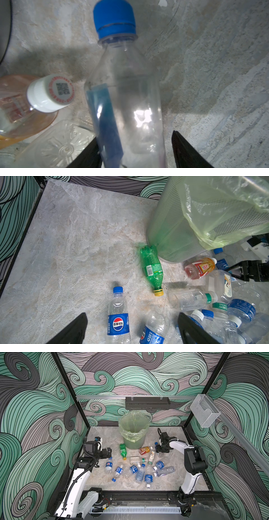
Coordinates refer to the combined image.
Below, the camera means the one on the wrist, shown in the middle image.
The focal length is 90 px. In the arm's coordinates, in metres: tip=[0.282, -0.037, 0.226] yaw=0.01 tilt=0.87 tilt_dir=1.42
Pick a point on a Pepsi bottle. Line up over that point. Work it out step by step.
Pepsi bottle: pixel (118, 322)
Spot straight below the gripper: (119, 309)
Offset right in the picture: about -0.003 m
Offset up in the picture: about -0.030 m
Picture right, in the arm's axes = (cos(yaw), sin(yaw)) = (cos(0.01), sin(0.01)) = (1.000, 0.010)
Picture up, in the arm's axes = (-sin(yaw), cos(yaw)) = (-0.010, 1.000)
Move = offset right * picture right + offset up * picture up = -0.003 * (1.000, 0.010) + (-0.030) * (-0.010, 1.000) = (-0.003, -0.030) m
New position = tip + move = (0.282, -0.037) + (-0.003, -0.030) = (0.279, -0.067) m
Length of the move = sqrt((-0.003)^2 + (-0.030)^2) = 0.030 m
Lined up to begin with (within 0.02 m)? 0.030 >= 0.02, so no
